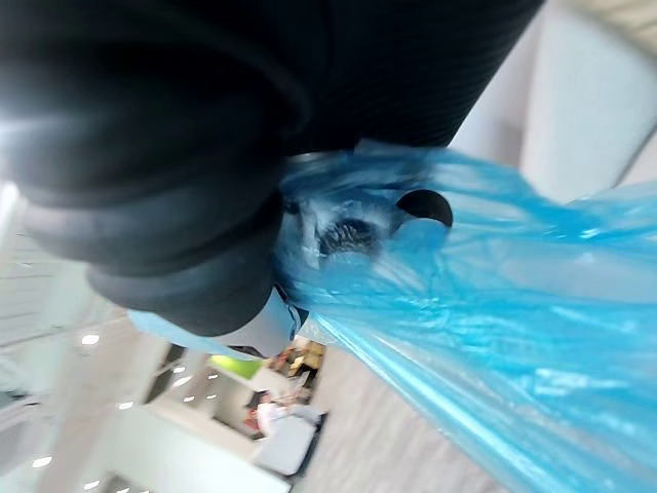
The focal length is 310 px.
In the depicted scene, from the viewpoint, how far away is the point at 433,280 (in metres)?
0.121

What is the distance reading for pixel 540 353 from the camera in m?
0.110

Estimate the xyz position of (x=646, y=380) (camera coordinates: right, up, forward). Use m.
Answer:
(0.108, -0.040, 0.099)

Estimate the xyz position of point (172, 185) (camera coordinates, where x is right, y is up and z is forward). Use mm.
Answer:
(-30, 15, 63)

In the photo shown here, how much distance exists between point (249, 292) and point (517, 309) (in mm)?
101

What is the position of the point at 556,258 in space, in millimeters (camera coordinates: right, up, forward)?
(102, 0, 132)

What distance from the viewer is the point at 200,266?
7.7cm

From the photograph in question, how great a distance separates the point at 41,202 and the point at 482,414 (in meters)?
0.145

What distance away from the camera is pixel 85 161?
0.058 m

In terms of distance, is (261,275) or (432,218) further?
(432,218)

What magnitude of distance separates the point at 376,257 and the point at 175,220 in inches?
2.84

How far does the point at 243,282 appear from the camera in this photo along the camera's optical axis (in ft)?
0.281

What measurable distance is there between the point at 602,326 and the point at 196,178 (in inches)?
5.64

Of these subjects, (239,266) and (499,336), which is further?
(499,336)

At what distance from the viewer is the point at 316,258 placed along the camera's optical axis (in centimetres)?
11.4

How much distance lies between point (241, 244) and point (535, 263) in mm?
123

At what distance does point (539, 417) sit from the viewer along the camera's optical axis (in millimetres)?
106

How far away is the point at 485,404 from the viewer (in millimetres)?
112

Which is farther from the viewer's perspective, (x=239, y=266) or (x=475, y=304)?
(x=475, y=304)

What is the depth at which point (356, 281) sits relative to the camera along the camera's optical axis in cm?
11.8
